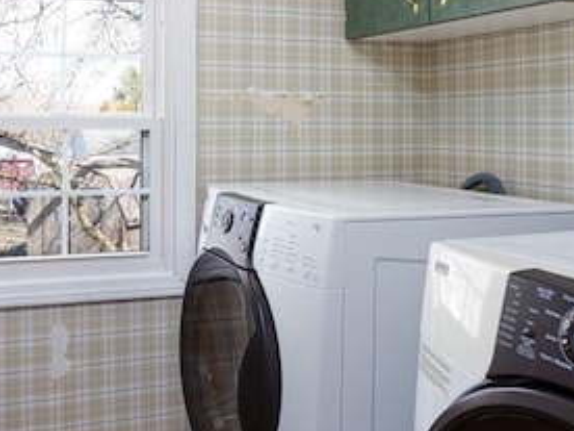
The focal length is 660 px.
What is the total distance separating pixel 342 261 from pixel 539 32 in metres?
1.09

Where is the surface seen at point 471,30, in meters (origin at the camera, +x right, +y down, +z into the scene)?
(0.57, -0.59, 2.17)

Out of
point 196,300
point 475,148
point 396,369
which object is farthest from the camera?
point 475,148

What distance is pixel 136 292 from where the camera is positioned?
210 centimetres

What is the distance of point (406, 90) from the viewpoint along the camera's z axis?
8.25ft

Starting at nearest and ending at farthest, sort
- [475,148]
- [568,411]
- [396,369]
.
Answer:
[568,411]
[396,369]
[475,148]

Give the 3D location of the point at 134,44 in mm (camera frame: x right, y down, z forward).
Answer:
(-509, -570, 2112)

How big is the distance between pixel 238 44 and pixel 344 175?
2.00ft

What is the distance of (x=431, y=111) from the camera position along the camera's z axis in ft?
8.30

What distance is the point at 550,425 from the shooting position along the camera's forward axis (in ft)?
2.85

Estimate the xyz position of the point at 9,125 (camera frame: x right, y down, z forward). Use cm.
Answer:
(-86, -27, 192)

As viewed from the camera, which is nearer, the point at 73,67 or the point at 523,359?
the point at 523,359

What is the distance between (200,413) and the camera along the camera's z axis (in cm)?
190

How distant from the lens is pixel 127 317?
83.3 inches

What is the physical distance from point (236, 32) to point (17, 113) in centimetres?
77

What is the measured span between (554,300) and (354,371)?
67 cm

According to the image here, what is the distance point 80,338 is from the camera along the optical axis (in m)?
2.05

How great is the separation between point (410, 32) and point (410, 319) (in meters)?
1.05

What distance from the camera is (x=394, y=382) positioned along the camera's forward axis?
1554 millimetres

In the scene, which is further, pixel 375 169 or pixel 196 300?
pixel 375 169

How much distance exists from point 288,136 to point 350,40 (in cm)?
42

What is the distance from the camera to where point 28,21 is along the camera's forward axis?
194 cm

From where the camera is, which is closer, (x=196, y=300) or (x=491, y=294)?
(x=491, y=294)
